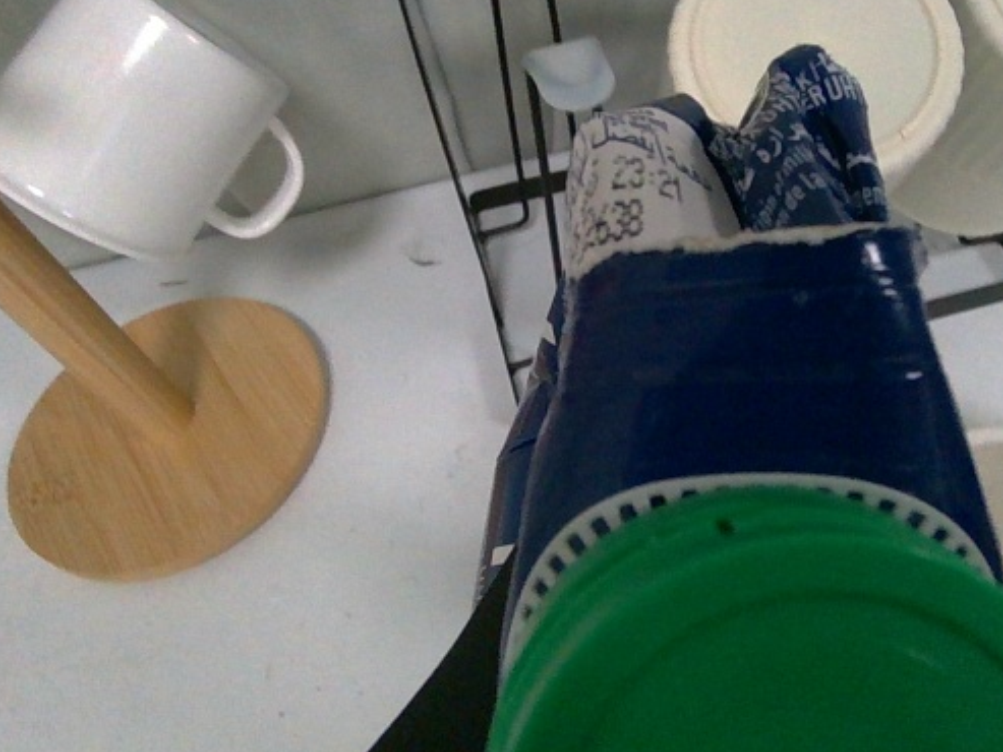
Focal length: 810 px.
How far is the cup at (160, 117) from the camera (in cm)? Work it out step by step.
Real size ≈ 7.0 cm
Endpoints: (85, 238), (213, 33)
Apparent size = sqrt((213 - 85)^2 + (238 - 33)^2) = 242 px
Distance from the camera = focal length * real size / apparent size = 810 * 7.0 / 242 = 23.4 cm
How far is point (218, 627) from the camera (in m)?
0.288
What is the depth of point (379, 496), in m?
0.314
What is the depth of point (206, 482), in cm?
31.0
